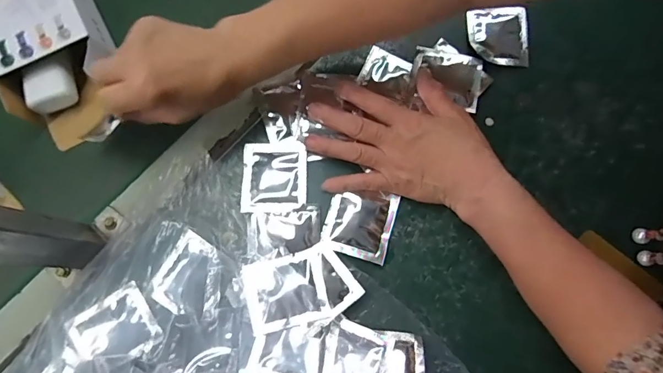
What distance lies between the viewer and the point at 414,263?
0.388 m

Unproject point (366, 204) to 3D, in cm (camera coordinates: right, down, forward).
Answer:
(3.4, 1.8, 39.8)

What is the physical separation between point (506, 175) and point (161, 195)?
31.8 cm

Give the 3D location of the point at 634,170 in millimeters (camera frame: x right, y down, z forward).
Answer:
(298, -16, 403)

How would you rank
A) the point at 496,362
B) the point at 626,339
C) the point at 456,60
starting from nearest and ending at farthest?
the point at 626,339, the point at 496,362, the point at 456,60

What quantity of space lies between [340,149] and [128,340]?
260mm

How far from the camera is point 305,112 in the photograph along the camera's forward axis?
0.415 m

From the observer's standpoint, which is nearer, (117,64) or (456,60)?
(117,64)

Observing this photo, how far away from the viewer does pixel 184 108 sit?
0.345 meters

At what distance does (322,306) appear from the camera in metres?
0.362

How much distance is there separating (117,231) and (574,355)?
0.421 m

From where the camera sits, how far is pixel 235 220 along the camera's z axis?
395 millimetres

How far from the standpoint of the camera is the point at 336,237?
386mm

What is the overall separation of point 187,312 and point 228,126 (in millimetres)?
185

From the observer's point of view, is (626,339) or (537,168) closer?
(626,339)

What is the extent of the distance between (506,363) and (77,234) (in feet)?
1.302

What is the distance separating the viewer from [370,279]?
38.2 centimetres

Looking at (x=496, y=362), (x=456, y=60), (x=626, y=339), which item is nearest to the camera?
(x=626, y=339)

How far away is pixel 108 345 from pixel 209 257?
11.5 cm

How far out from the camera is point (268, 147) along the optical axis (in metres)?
0.413

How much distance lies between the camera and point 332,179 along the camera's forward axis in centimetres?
40.0

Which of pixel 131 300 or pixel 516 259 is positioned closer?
pixel 516 259

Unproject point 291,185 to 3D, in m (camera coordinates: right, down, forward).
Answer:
(-0.040, -0.001, 0.400)
